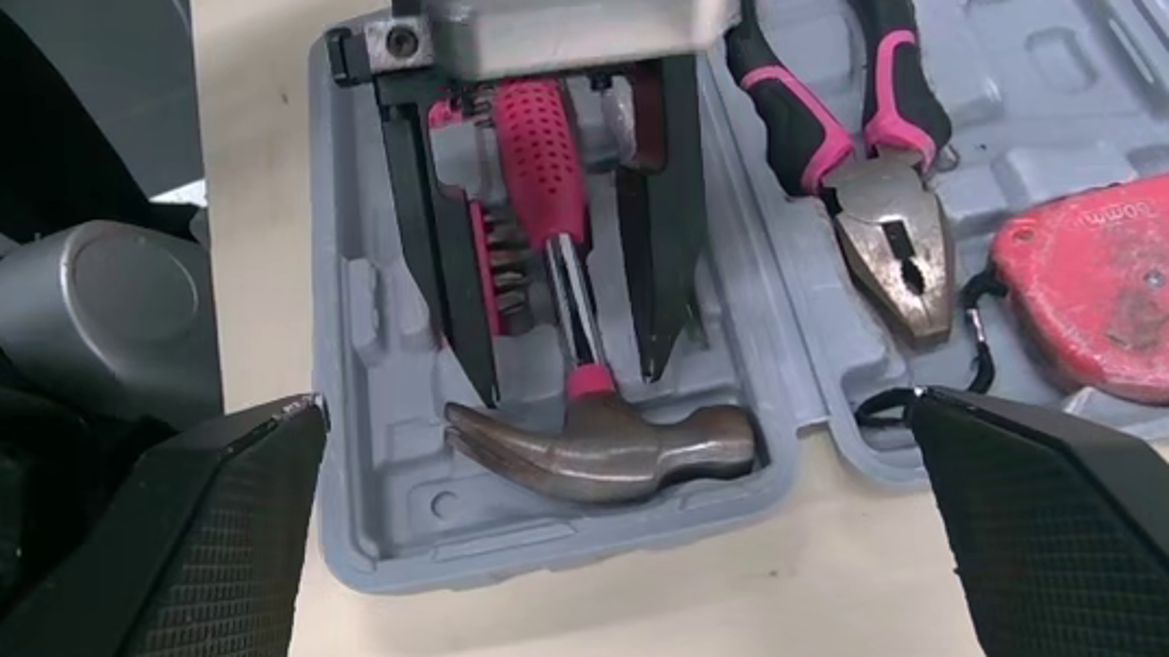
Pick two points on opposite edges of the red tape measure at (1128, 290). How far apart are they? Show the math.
Actual span ≈ 5.5 cm
Opposite edges: (1101, 187), (1158, 404)
Span in the image = √((1158 - 1101)² + (404 - 187)²) = 224 px
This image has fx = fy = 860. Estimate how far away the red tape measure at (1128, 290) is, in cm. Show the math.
Depth = focal length · actual span / span in the image = 860 · 5.5 / 224 = 21.1 cm
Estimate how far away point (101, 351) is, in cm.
35.1
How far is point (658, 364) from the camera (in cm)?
21.2
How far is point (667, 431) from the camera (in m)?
0.21
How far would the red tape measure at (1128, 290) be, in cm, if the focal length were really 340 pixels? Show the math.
Depth = focal length · actual span / span in the image = 340 · 5.5 / 224 = 8.3 cm
